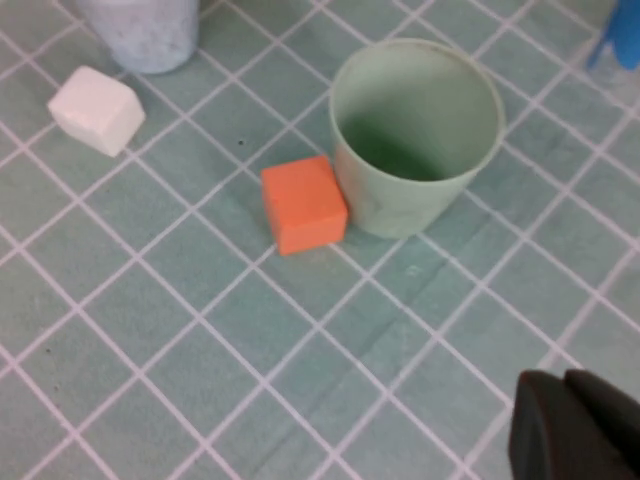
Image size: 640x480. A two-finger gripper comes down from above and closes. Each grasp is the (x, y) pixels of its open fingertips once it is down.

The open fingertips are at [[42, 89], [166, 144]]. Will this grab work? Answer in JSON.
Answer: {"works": true}

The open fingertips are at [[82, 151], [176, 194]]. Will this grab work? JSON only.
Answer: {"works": false, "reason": "finger_hits_object"}

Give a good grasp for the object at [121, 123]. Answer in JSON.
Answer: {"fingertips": [[39, 93], [162, 146]]}

